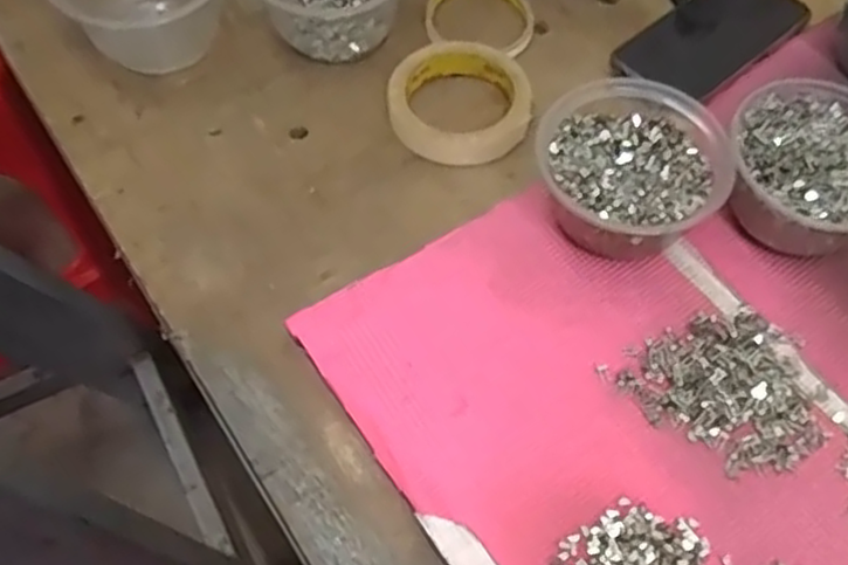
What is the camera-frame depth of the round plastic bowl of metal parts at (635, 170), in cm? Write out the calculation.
Edges: (537, 169), (735, 169)
Real span across the view ≈ 12.5 cm
Span in the image = 735 − 537 = 198 px
Focal length ≈ 810 px
Distance = focal length × real span ÷ span in the image = 810 × 12.5 ÷ 198 = 51.1 cm
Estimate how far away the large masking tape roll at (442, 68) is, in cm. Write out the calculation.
Edges: (387, 104), (532, 104)
Real span across the view ≈ 10.3 cm
Span in the image = 532 − 387 = 145 px
Distance = focal length × real span ÷ span in the image = 810 × 10.3 ÷ 145 = 57.5 cm
